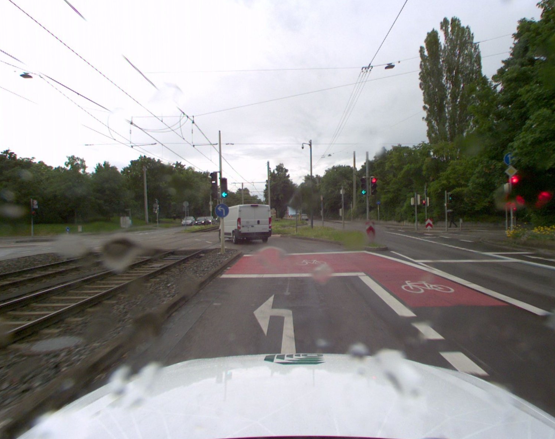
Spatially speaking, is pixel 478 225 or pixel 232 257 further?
pixel 478 225

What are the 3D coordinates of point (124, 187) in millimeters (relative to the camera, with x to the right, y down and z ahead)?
(-24752, -5147, 59336)

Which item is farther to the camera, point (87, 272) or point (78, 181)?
point (78, 181)

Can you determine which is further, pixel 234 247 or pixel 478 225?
pixel 478 225

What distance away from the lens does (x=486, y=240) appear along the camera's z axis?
59.8ft

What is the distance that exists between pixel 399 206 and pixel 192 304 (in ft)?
130

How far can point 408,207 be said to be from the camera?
1572 inches

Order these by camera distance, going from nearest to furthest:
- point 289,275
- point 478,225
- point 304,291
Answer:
point 304,291
point 289,275
point 478,225

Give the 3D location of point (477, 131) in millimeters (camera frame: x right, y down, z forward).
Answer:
(10510, -4537, 18530)

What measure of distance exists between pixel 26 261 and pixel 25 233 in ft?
125

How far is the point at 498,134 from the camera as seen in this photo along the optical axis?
59.4ft

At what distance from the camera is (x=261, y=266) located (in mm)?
11067

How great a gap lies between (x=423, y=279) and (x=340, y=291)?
94.5 inches

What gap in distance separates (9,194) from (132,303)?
2063 inches

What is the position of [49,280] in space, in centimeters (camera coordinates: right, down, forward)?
(-655, 173, 1063)

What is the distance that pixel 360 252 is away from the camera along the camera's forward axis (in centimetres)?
1435

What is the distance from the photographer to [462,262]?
11.0 meters

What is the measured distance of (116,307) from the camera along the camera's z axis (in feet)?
21.8

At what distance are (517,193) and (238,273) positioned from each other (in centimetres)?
1436

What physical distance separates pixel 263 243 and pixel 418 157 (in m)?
27.6

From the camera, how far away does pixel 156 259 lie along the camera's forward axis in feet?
50.3

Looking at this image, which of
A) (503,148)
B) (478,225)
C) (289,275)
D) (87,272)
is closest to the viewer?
(289,275)

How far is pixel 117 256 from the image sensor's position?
16.0 m
